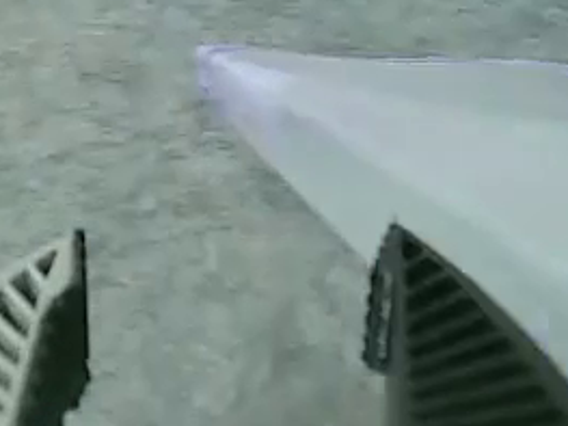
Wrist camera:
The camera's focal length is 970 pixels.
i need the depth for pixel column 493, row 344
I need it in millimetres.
Roughly 109 millimetres.
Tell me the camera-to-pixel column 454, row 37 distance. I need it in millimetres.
Roughly 370 millimetres from the viewpoint.
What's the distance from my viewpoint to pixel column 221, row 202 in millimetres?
325 millimetres from the camera.
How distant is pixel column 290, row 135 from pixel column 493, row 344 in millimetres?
Just about 228 millimetres.
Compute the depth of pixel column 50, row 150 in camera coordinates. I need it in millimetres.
336 millimetres or so.
